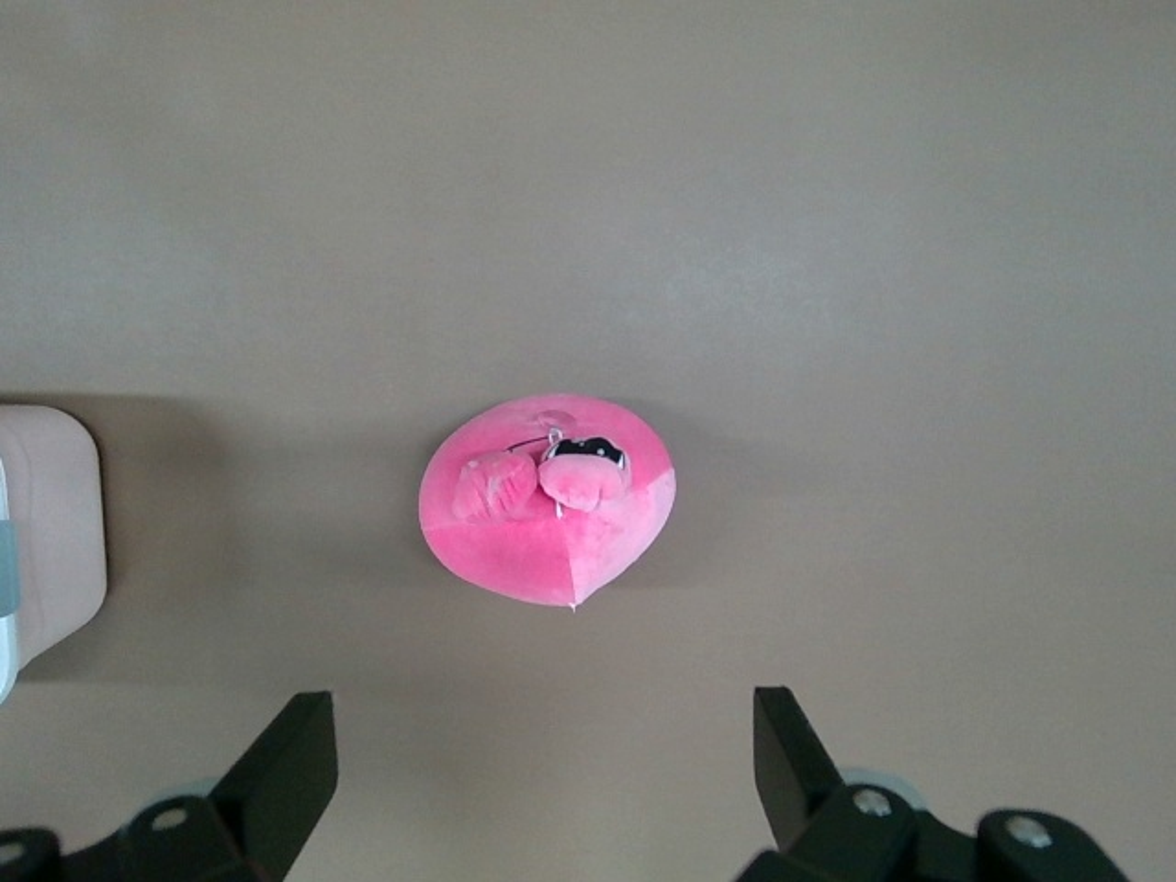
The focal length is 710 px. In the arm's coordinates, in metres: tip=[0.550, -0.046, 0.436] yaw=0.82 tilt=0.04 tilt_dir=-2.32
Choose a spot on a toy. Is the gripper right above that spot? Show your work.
Toy: at (548, 491)
Where the gripper would land: (587, 493)
Gap right in the image ≈ -0.024 m
Gap up in the image ≈ -0.001 m
Image right, in the arm's axes = (cos(yaw), sin(yaw)) = (cos(0.82), sin(0.82)) = (0.682, 0.731)
Image up, in the arm's axes = (-sin(yaw), cos(yaw)) = (-0.731, 0.682)
Move = gap right × image right + gap up × image up = -0.024 × (0.682, 0.731) + (-0.001) × (-0.731, 0.682) = (-0.016, -0.018) m
New position = tip + move = (0.550, -0.046) + (-0.016, -0.018) = (0.534, -0.064) m
Distance to move = √((-0.016)² + (-0.018)²) = 0.024 m
Lined up (within 0.02 m)? 0.024 ≥ 0.02, so no
